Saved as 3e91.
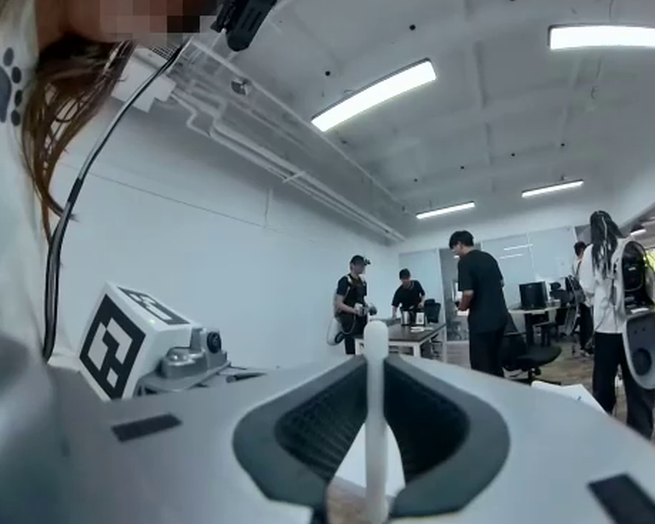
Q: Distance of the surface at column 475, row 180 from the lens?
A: about 384 centimeters
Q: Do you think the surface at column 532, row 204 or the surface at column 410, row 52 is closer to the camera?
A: the surface at column 410, row 52
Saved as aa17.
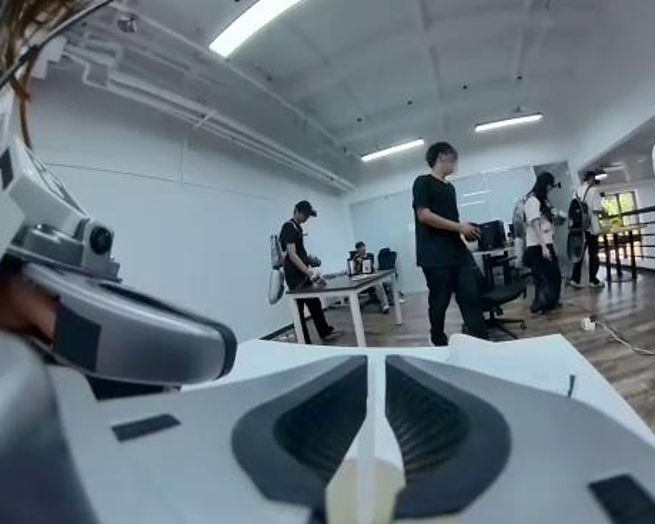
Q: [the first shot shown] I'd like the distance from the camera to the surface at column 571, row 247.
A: about 291 centimeters
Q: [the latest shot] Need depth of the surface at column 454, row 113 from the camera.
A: about 348 centimeters
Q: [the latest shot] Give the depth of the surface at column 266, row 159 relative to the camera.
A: about 351 centimeters
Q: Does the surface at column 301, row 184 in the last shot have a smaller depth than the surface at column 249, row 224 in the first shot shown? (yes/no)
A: no
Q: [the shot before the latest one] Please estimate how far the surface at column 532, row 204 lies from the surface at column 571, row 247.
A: about 139 centimeters
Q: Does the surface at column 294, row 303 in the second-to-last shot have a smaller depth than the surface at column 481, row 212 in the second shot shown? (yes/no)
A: yes
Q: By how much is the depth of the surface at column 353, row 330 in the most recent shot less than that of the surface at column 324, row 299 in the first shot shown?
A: 64 centimeters
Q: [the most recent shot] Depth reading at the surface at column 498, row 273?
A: about 348 centimeters
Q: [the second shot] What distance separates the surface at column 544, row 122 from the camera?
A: about 275 centimeters
